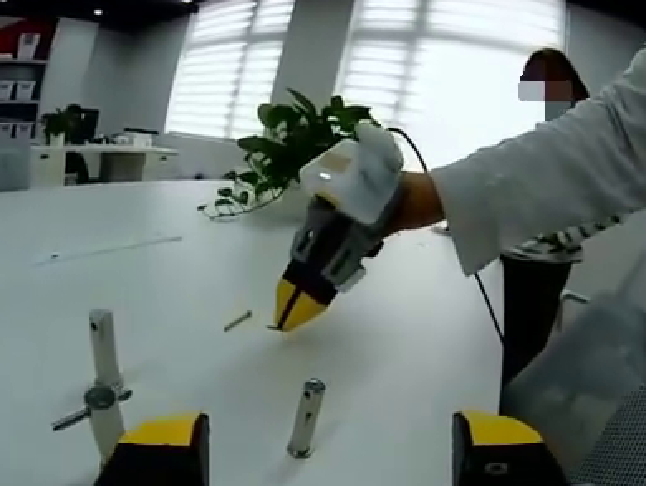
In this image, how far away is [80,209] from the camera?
67.1cm

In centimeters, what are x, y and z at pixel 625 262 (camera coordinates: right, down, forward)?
(176.0, 8.2, 147.3)

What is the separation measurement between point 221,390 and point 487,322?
443 mm

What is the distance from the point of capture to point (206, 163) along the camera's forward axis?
3627 mm

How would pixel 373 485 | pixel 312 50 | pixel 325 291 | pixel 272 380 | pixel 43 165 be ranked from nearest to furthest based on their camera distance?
1. pixel 373 485
2. pixel 272 380
3. pixel 325 291
4. pixel 43 165
5. pixel 312 50

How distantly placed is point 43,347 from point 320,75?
297.3 cm

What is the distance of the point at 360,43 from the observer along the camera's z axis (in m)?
2.593

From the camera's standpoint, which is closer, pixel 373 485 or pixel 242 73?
pixel 373 485

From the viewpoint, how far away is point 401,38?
7.897 feet

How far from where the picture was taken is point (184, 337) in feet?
1.054

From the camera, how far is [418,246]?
1.001 m

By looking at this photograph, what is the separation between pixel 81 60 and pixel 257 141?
5220mm

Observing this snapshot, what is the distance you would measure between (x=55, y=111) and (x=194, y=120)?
165.4 centimetres

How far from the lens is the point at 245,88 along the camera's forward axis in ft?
10.810

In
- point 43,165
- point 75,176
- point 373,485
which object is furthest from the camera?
point 75,176

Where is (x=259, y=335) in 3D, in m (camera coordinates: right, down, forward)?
(-0.068, 0.098, 0.359)

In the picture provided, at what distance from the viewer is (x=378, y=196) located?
27.6cm

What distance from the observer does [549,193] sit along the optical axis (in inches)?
11.95

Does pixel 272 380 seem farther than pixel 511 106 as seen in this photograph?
No

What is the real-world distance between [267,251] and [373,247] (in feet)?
1.216

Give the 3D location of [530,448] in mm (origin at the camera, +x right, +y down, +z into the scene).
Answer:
(59, 57, 73)

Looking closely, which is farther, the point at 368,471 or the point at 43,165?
the point at 43,165

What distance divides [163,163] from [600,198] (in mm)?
3511
